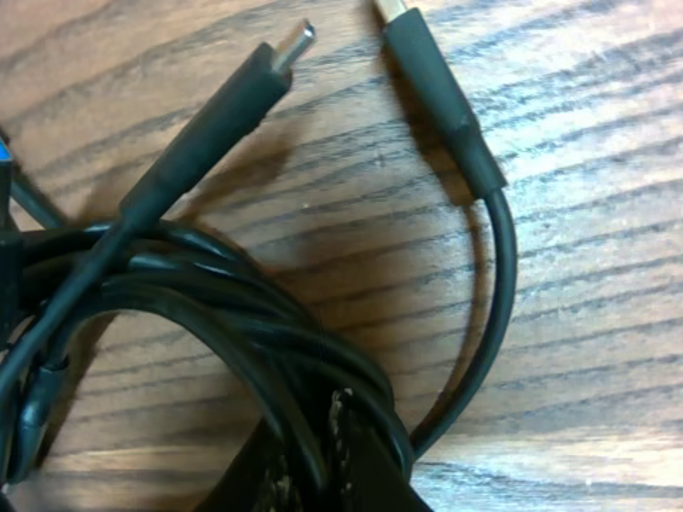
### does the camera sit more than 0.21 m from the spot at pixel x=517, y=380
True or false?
False

